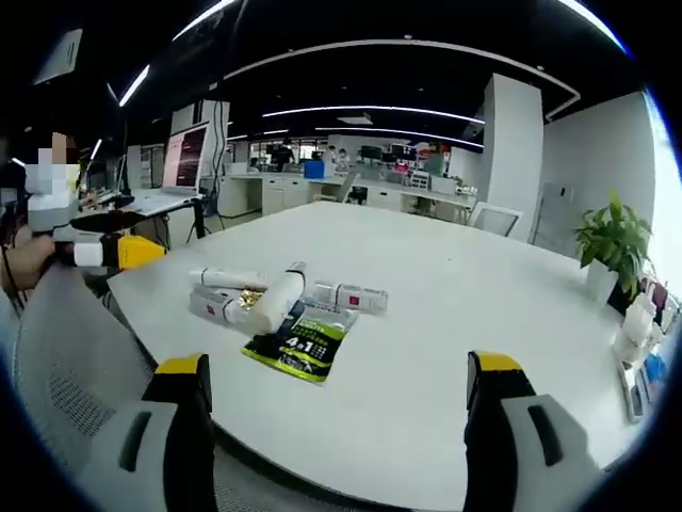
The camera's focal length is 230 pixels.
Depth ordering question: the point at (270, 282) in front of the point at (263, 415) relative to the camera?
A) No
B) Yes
A)
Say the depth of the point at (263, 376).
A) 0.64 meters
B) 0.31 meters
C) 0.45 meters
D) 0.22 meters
D)
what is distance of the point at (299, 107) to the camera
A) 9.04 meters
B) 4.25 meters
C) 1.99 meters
B)
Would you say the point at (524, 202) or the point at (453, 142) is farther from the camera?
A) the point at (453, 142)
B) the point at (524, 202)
A)
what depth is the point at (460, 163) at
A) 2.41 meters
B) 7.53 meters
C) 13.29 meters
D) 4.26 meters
D)
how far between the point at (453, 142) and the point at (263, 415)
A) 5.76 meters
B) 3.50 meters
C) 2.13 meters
A)
